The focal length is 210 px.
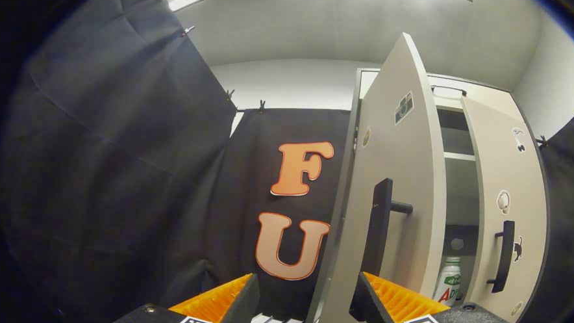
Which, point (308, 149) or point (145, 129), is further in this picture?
point (308, 149)

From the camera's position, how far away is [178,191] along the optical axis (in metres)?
0.755

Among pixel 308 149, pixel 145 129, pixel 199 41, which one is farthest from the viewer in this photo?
pixel 199 41

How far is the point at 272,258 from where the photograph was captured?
840 millimetres

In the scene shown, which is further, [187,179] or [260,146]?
[260,146]

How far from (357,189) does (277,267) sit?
0.681m

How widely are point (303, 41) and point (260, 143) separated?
1.308m

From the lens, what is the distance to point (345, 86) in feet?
4.860

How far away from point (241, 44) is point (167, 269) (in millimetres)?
2194

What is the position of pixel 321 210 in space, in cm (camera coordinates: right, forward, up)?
(15.1, 89.7, -25.1)

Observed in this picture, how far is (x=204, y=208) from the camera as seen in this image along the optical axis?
2.997ft

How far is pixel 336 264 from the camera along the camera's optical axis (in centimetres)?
33.1

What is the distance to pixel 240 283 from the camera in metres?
0.120

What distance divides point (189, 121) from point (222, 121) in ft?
1.015

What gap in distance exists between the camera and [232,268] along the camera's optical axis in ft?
2.721

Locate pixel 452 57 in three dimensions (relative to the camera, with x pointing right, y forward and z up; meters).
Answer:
(1.474, 1.234, 1.162)

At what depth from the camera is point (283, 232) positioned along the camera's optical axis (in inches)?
34.97
